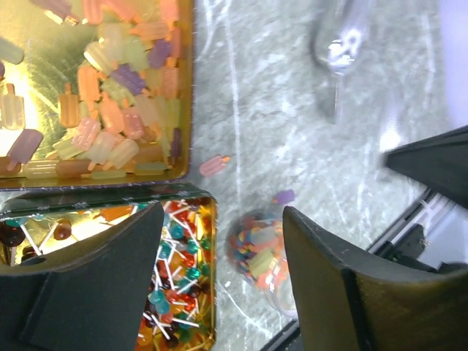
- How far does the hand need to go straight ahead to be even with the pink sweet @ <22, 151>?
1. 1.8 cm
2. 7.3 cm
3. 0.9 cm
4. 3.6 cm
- 2.
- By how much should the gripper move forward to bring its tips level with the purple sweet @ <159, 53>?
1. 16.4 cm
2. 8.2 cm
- 1.
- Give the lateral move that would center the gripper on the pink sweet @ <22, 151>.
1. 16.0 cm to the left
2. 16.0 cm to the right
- 1.
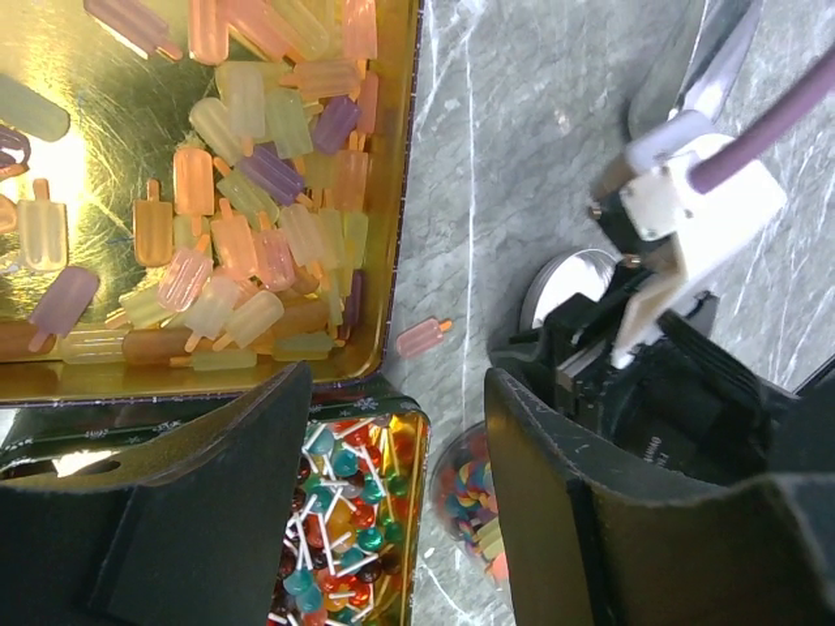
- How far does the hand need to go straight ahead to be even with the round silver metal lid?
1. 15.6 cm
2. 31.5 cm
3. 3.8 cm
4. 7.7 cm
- 1.
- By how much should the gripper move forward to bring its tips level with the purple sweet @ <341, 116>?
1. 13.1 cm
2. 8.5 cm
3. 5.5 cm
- 1.
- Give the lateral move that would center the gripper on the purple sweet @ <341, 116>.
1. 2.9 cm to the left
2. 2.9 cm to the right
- 1.
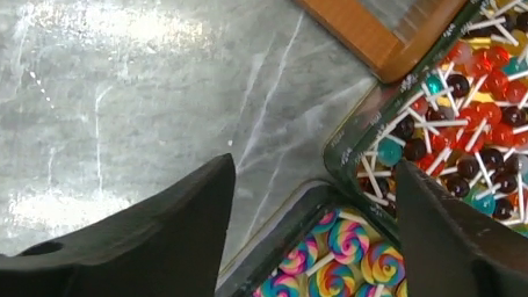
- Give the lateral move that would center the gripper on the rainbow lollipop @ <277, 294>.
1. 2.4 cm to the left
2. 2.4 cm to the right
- 1.
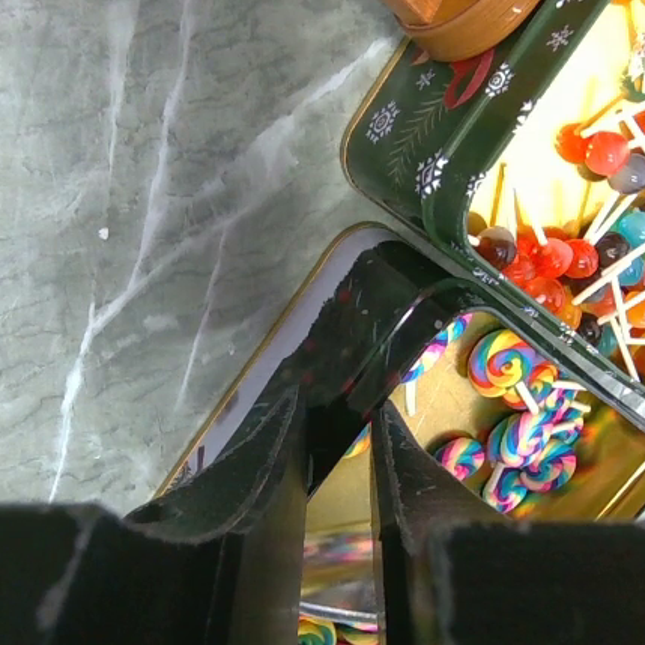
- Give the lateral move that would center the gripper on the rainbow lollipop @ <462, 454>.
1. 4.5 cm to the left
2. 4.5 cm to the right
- 2.
